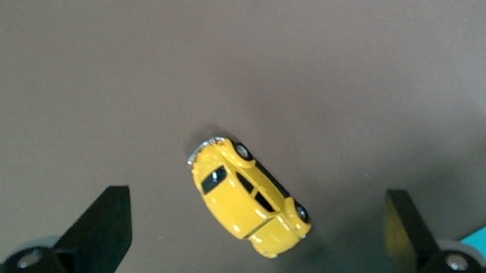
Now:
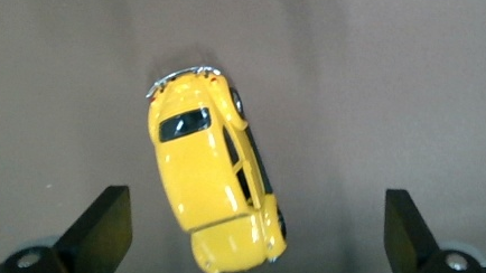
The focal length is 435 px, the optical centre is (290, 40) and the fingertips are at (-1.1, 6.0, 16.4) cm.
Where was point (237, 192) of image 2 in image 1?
[260, 208]
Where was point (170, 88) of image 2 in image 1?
[199, 158]
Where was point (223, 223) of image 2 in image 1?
[261, 227]
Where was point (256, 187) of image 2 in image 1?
[274, 198]
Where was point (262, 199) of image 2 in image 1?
[282, 203]
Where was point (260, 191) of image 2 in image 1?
[278, 199]
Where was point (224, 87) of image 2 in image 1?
[229, 147]
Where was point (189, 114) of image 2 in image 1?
[215, 171]
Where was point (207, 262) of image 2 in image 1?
[266, 251]
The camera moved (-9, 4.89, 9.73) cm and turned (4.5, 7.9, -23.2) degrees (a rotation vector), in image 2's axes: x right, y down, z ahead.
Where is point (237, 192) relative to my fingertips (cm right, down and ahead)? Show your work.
Match in image 1: (260, 208)
Lens distortion: small
Without the rotation = (260, 208) rotated by (-4.5, -7.9, 23.2) degrees = (123, 214)
Disparity in x = 123 - 237 = -114 px
Pixels from centre = 123 - 290 = -167 px
Depth = (focal length × move right - pixels from centre × move ahead) / disparity = (435 × (-9) - (-167) × 9.73) / (-114) = (-3915 - (-1624.91)) / (-114) = -2290.09 / (-114) = 20.1 cm
Right of the camera = (x - centre x) × depth / focal length = (237 - 290) × 20.1 / 435 = -2.4 cm
Down from the camera = (y - centre y) × depth / focal length = (192 - 40) × 20.1 / 435 = 7.0 cm
From the fingertips = (right, down, depth) - fingertips = (-2.4, 7.0, 20.1) - (-1.1, 6.0, 16.4) = (-1.3, 1.0, 3.7) cm
If I closed now, would that point be between the fingertips? no
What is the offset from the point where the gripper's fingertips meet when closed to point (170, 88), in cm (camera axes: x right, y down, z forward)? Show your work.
Match in image 1: (199, 158)
Lens distortion: small
Without the rotation = (199, 158) rotated by (-4.5, -7.9, 23.2) degrees = (83, 140)
Disparity in x = 83 - 170 = -87 px
Pixels from centre = 83 - 290 = -207 px
Depth = (focal length × move right - pixels from centre × move ahead) / disparity = (435 × (-9) - (-207) × 9.73) / (-87) = (-3915 - (-2014.11)) / (-87) = -1900.89 / (-87) = 21.8 cm
Right of the camera = (x - centre x) × depth / focal length = (170 - 290) × 21.8 / 435 = -6.0 cm
Down from the camera = (y - centre y) × depth / focal length = (88 - 40) × 21.8 / 435 = 2.4 cm
From the fingertips = (right, down, depth) - fingertips = (-6.0, 2.4, 21.8) - (-1.1, 6.0, 16.4) = (-4.9, -3.6, 5.4) cm
If I closed now, would that point be between the fingertips? no
